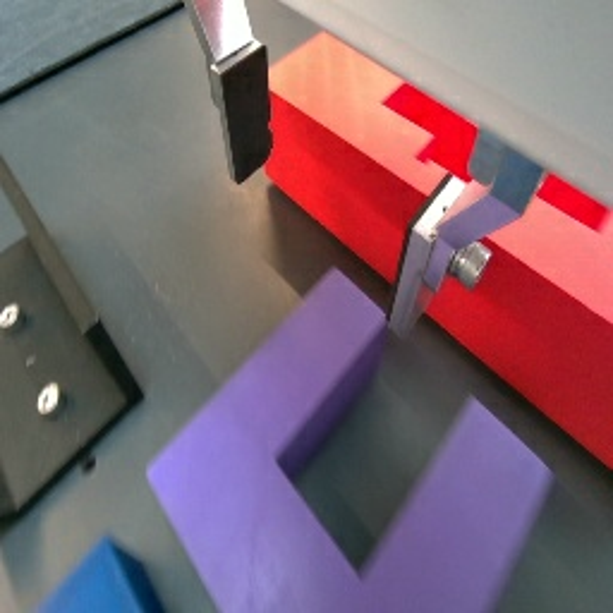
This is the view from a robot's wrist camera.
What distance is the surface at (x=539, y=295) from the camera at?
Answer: 13.7 cm
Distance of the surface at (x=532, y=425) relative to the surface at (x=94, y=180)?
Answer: 28.0 cm
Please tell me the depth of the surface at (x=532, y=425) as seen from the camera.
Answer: 16.3 cm
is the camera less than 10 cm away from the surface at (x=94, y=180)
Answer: No
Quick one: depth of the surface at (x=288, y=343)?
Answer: 15.2 cm
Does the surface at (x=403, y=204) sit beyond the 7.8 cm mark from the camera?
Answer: Yes
